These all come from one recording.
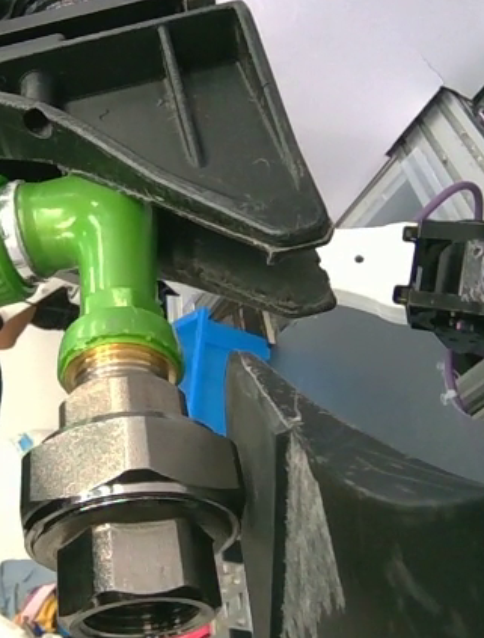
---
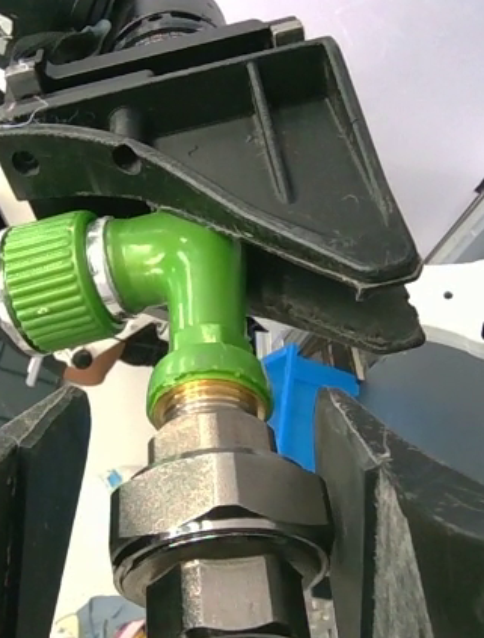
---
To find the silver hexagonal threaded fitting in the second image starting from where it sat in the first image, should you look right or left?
right

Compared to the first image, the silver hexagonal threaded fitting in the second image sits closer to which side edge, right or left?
right

